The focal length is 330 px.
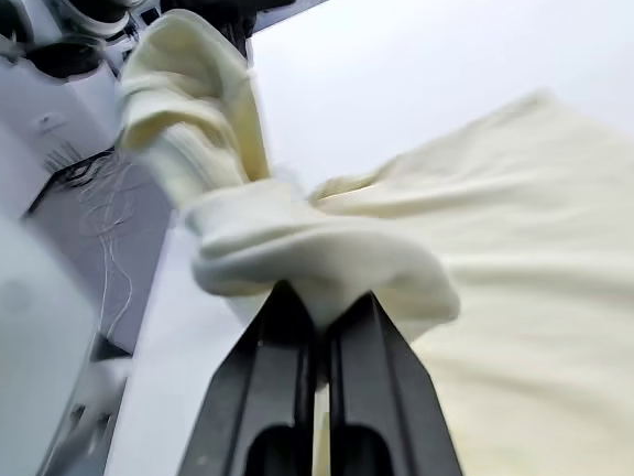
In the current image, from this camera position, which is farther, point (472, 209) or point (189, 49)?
point (472, 209)

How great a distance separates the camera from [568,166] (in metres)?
0.230

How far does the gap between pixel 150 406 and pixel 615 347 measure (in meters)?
0.273

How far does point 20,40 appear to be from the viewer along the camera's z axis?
0.295m

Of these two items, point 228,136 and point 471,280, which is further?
point 471,280

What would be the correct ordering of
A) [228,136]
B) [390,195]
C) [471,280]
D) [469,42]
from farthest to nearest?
[469,42]
[390,195]
[471,280]
[228,136]

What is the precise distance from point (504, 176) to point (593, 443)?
0.568 feet

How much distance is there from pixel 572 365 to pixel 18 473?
11.35 inches

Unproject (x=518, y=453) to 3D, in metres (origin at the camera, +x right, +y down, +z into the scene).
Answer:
(0.089, 0.094, 0.140)

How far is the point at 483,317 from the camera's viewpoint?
0.183 meters

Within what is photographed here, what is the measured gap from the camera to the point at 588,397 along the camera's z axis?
0.144m

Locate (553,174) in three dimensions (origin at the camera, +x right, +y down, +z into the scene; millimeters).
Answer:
(163, -44, 230)

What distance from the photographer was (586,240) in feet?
0.625

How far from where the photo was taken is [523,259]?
0.197 m

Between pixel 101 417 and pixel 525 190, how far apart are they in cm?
33.3

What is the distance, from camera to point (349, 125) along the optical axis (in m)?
0.371

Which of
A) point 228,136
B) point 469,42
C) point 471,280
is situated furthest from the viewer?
point 469,42

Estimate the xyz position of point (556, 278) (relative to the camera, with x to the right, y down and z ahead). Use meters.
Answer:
(0.134, 0.022, 0.183)

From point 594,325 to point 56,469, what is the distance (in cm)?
31.4

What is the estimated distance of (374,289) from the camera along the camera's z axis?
0.237 feet

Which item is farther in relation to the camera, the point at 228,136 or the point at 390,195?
the point at 390,195

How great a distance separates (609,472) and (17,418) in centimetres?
28.6

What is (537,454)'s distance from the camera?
13.7cm
